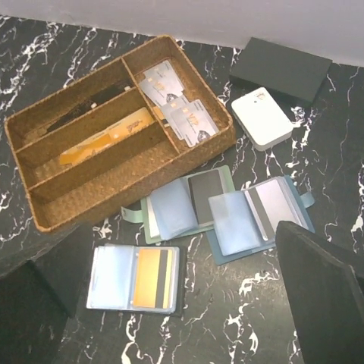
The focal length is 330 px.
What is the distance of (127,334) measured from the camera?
1.598ft

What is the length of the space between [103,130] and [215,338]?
410 millimetres

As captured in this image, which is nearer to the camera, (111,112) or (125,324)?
(125,324)

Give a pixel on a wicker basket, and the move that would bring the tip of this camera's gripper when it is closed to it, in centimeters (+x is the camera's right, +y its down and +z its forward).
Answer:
(94, 205), offset (-13.5, 1.6, 35.7)

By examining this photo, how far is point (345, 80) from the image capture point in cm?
59.2

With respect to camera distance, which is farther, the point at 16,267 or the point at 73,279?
the point at 73,279

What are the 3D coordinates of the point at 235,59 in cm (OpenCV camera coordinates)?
(10.6, -24.3, 65.2)

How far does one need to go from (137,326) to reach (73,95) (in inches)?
17.19

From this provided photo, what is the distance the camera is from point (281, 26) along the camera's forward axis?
1.942 ft

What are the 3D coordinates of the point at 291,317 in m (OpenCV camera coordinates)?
(0.155, 0.191, 0.457)

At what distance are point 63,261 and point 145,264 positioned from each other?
1.333 feet

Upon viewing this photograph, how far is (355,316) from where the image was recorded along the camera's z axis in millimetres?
79

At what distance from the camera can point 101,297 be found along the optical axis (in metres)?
0.51

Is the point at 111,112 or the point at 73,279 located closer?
the point at 73,279

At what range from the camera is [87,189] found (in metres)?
0.59

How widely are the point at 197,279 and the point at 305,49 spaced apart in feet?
1.53

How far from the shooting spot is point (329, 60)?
58.3 centimetres

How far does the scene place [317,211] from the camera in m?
0.51
